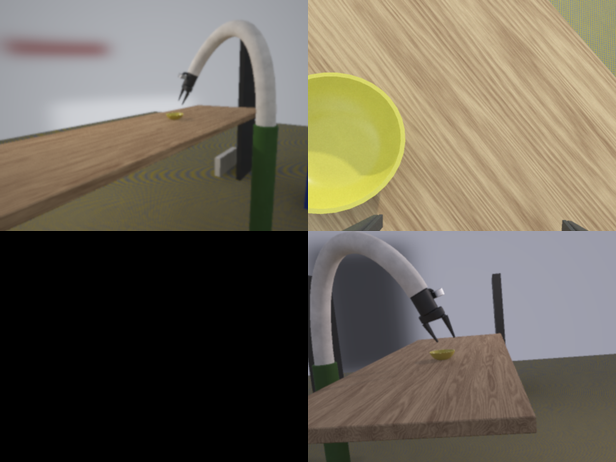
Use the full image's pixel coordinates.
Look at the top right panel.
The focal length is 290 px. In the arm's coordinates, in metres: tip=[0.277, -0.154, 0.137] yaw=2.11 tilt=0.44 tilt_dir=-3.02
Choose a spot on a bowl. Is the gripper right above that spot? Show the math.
Bowl: at (334, 142)
Spot straight below the gripper: (452, 226)
Error right in the picture ≈ -0.092 m
Error up in the picture ≈ 0.056 m
Picture right, in the arm's axes = (cos(yaw), sin(yaw)) = (cos(2.11), sin(2.11)) = (-0.513, 0.858)
Picture up, in the arm's axes = (-sin(yaw), cos(yaw)) = (-0.858, -0.513)
Move = error right · picture right + error up · picture up = -0.092 · (-0.513, 0.858) + 0.056 · (-0.858, -0.513) = (-0.001, -0.108) m
Goal = tip + move = (0.277, -0.154) + (-0.001, -0.108) = (0.276, -0.262) m
Distance to move = √((-0.001)² + (-0.108)²) = 0.108 m
Lined up (within 0.02 m)? 0.108 ≥ 0.02, so no
